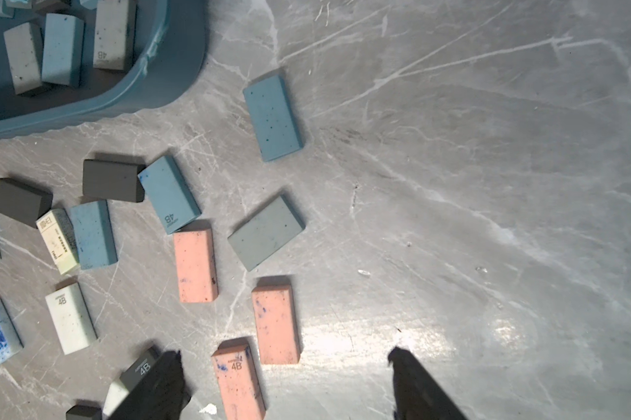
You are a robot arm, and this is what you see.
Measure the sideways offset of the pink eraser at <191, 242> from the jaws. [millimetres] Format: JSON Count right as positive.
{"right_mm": -65}

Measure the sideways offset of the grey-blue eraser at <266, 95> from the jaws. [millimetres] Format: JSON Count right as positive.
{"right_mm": -15}

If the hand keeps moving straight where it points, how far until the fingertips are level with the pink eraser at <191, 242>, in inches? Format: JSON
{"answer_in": 5}

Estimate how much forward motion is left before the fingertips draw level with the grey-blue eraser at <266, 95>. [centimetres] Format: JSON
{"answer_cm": 14}

